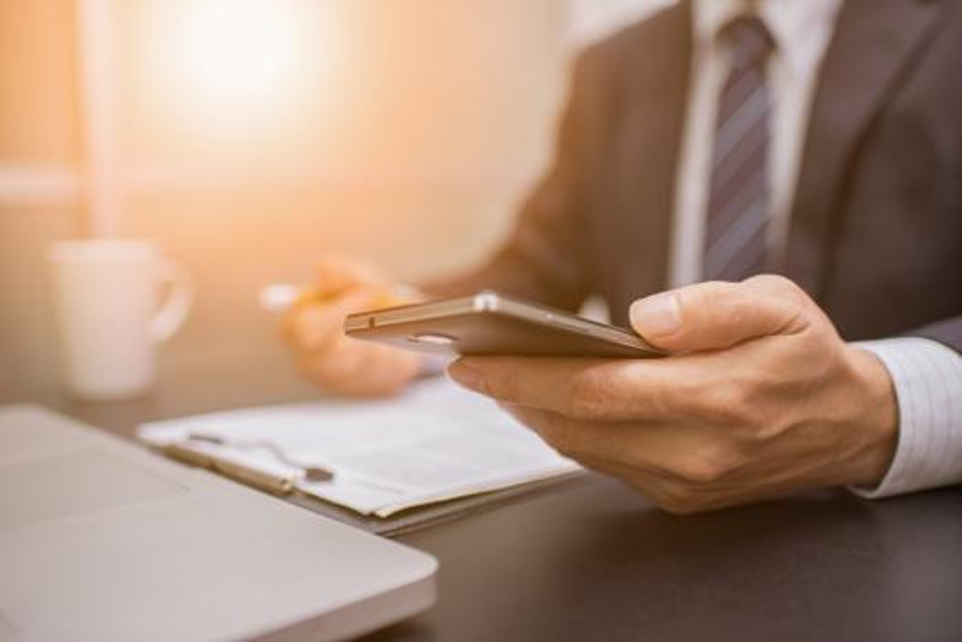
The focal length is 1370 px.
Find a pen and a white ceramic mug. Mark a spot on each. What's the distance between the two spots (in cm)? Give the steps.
Pen: at (313, 294), depth: about 100.0 cm
White ceramic mug: at (115, 312), depth: about 99.5 cm
Gap across the image: about 14.3 cm
Depth gap = 100.0 - 99.5 = 0.5 cm
Distance = sqrt(gap across the image^2 + depth gap^2) = sqrt(14.3^2 + 0.5^2) = 14.3 cm
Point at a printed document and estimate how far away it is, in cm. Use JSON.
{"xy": [376, 447], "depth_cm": 80.1}
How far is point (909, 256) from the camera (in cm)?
100.3
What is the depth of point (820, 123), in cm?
102.1
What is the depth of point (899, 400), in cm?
71.4
